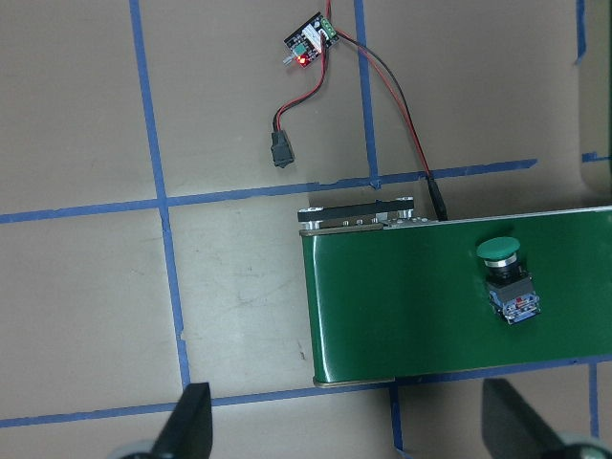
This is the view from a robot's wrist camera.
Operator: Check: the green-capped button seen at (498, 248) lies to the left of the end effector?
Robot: No.
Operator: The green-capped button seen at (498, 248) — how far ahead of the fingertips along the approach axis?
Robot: Roughly 271 mm.
